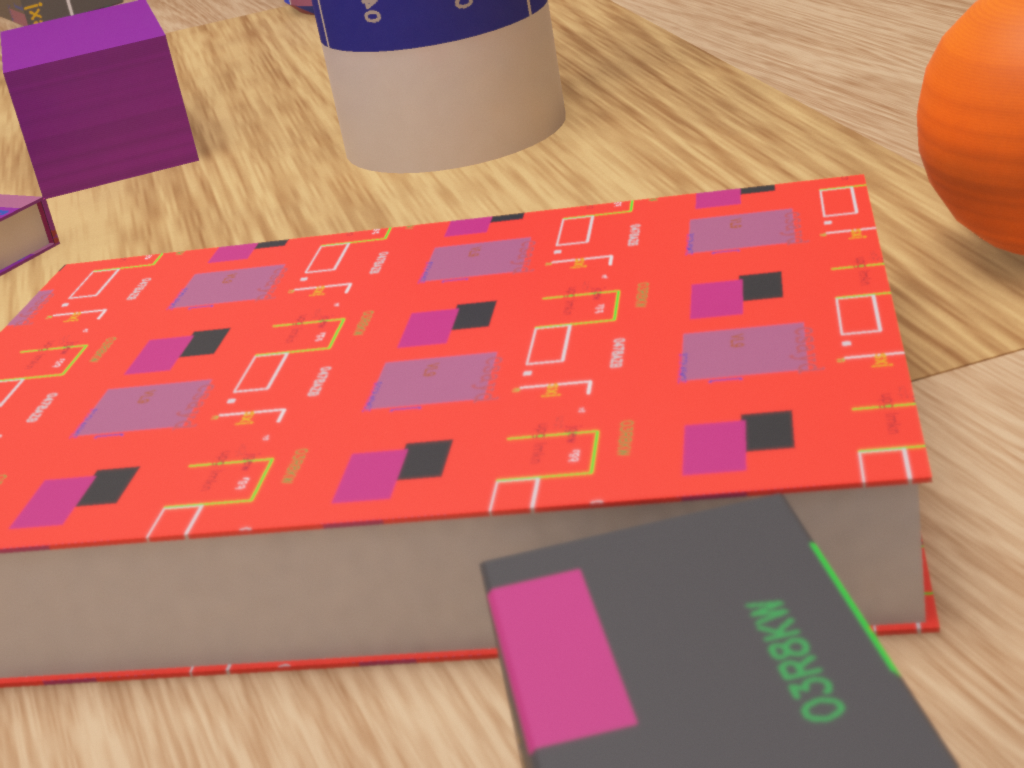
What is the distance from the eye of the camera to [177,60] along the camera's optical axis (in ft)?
2.283

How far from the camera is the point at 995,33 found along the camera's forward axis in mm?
332

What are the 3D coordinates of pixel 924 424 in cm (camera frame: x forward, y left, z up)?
(30.5, -8.1, -0.8)

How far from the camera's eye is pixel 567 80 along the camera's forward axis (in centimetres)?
56.2

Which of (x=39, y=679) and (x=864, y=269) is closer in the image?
(x=39, y=679)

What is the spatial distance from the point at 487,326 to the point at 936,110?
0.381ft

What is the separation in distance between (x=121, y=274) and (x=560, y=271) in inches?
4.44

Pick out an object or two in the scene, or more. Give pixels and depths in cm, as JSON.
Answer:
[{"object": "book", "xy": [439, 426], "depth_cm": 27.4}]

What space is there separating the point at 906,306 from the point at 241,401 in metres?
0.153

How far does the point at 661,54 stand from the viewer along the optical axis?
572mm

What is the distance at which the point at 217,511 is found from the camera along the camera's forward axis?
260mm

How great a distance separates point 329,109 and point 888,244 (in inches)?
10.38

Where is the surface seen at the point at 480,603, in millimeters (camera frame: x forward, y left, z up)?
(256, 5, -36)

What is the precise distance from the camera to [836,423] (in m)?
0.252

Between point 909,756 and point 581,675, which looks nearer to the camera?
point 909,756

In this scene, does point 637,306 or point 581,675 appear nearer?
point 581,675

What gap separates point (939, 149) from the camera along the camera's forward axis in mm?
345

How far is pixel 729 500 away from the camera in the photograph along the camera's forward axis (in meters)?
0.241
